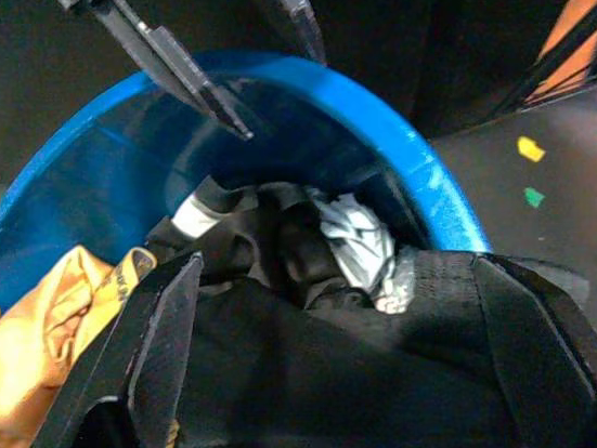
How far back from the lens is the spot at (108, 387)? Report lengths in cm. I'd say 6.9 cm.
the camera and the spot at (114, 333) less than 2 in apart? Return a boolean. false
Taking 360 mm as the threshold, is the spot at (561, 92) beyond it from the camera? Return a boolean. true
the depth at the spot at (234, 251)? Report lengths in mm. Somewhere near 257 mm.
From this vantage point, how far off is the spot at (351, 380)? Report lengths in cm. Somewhere near 14.3 cm.
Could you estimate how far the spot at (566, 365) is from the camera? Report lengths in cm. I'd estimate 7.5 cm.
